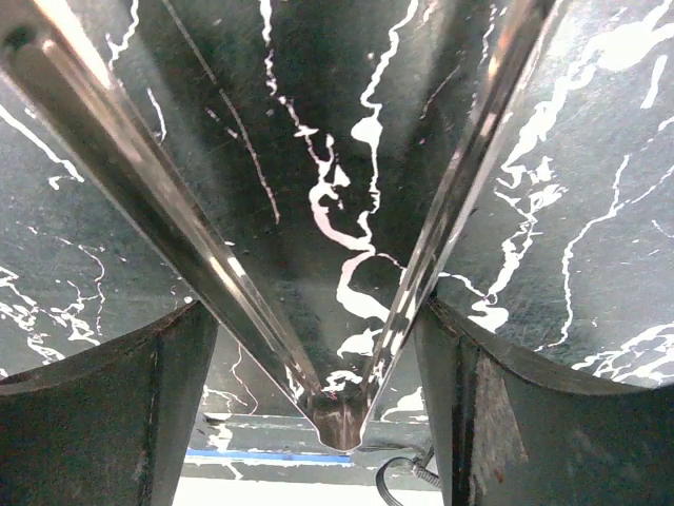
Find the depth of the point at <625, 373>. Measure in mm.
184

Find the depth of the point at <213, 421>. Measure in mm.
240

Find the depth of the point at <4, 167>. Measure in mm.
109

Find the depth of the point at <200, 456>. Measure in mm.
281

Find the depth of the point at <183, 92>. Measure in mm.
94

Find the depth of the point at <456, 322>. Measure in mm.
114

